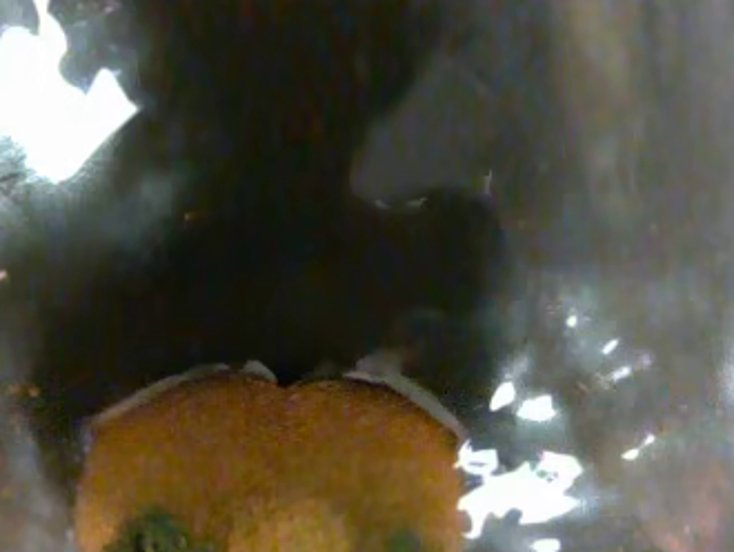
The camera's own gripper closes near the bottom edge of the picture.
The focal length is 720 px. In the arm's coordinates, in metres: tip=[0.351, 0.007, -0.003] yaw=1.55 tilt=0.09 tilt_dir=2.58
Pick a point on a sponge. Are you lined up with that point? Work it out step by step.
Sponge: pixel (243, 472)
Where the gripper would land: (270, 535)
Error right in the image: about -0.003 m
Error up in the image: about 0.018 m
Image right, in the arm's axes = (cos(yaw), sin(yaw)) = (cos(1.55), sin(1.55)) = (0.021, 1.000)
Image up, in the arm's axes = (-sin(yaw), cos(yaw)) = (-1.000, 0.021)
Move = error right * image right + error up * image up = -0.003 * (0.021, 1.000) + 0.018 * (-1.000, 0.021) = (-0.018, -0.003) m
Target = tip + move = (0.351, 0.007) + (-0.018, -0.003) = (0.333, 0.004) m
Length of the move = sqrt((-0.018)^2 + (-0.003)^2) = 0.018 m
Lined up (within 0.02 m)? 0.018 < 0.02, so yes
